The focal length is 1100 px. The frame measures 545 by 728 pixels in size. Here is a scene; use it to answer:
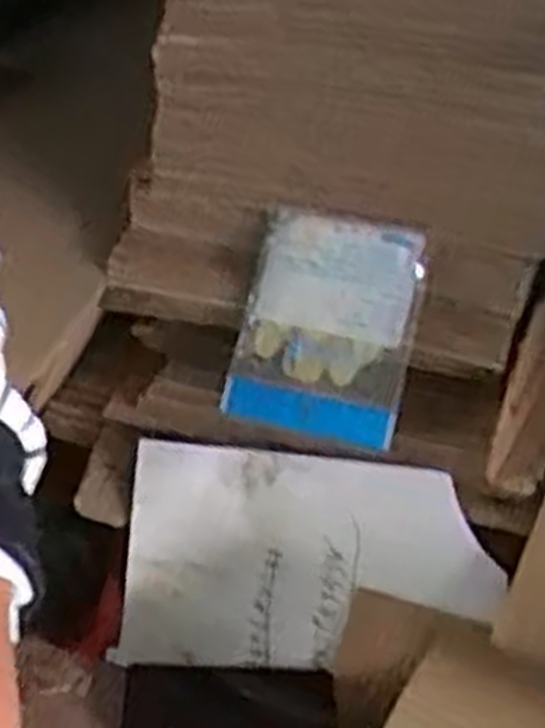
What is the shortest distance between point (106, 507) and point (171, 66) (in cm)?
37.7

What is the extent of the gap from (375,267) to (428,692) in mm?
325

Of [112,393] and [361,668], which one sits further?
[112,393]

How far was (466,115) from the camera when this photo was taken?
84.1 centimetres

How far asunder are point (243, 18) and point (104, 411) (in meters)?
0.36

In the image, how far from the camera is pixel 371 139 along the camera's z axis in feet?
2.85

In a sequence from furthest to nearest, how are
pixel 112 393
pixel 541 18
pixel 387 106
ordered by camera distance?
pixel 112 393
pixel 387 106
pixel 541 18

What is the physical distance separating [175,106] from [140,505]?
0.34 metres

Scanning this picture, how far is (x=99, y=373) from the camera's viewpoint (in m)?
1.02

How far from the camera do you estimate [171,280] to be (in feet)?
3.06

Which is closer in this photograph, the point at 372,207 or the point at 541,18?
the point at 541,18

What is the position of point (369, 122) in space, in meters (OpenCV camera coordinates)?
(0.075, -0.185, 0.865)

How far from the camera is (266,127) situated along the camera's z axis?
0.89 metres

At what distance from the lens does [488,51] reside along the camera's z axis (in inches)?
31.72

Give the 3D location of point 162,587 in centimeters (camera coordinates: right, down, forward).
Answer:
(-9.6, 19.6, 95.0)

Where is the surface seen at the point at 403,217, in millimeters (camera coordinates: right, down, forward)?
(103, -114, 875)

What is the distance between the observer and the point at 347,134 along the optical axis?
872mm

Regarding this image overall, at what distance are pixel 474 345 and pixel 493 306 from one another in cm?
3.5

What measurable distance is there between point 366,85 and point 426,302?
17.3 cm

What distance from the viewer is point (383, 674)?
885 mm

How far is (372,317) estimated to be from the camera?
86.1 centimetres

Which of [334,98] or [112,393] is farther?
[112,393]

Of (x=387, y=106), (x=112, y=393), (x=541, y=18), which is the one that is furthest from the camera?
(x=112, y=393)
